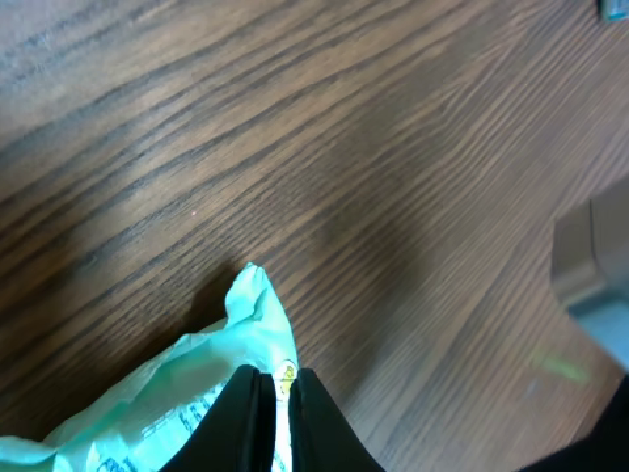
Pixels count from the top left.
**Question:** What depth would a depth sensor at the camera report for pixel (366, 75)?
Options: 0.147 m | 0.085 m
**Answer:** 0.147 m

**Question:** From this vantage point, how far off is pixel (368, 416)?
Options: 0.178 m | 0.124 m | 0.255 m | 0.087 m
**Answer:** 0.178 m

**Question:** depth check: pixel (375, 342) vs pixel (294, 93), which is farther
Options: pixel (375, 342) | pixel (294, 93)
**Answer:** pixel (375, 342)

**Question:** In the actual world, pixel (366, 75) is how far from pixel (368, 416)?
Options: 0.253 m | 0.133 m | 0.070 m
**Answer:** 0.133 m

